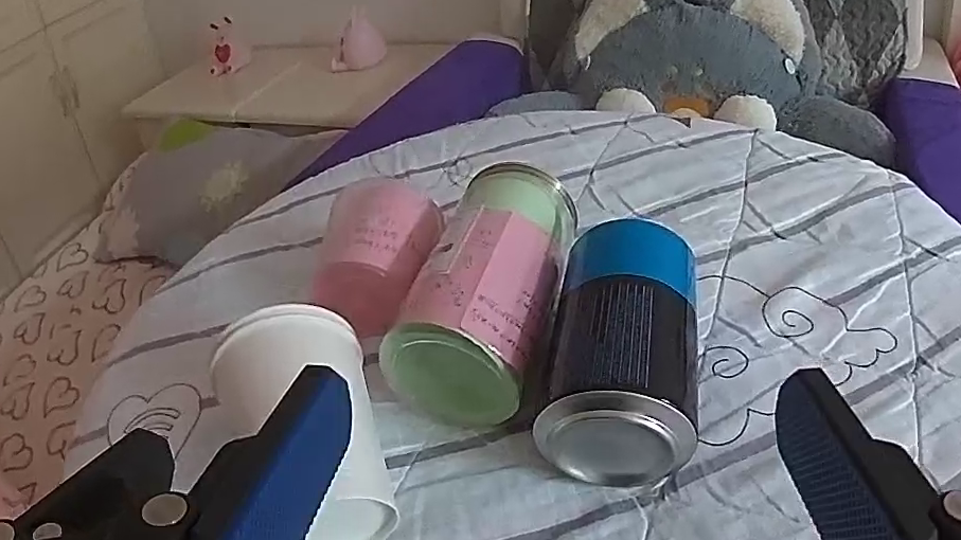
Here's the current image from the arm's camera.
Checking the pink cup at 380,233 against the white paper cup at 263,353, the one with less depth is the white paper cup.
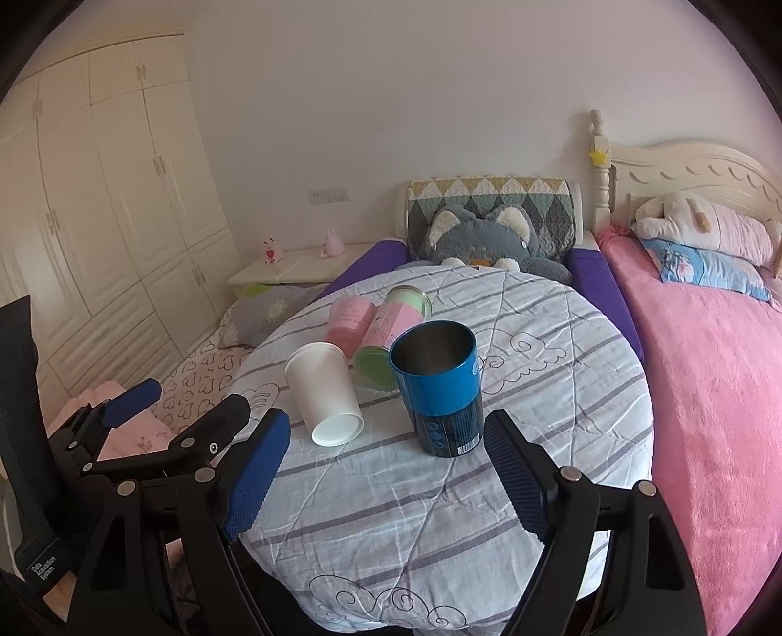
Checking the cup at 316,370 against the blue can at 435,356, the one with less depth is the blue can.
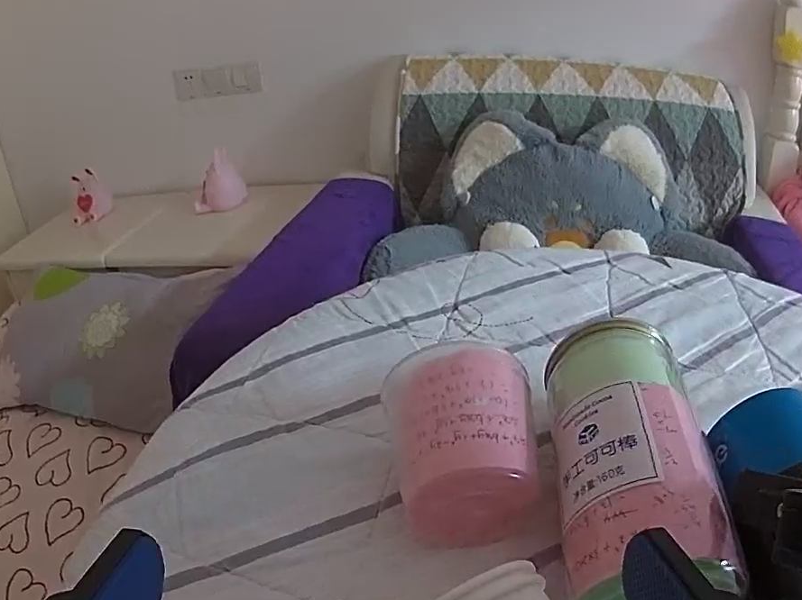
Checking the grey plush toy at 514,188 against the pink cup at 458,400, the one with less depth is the pink cup.
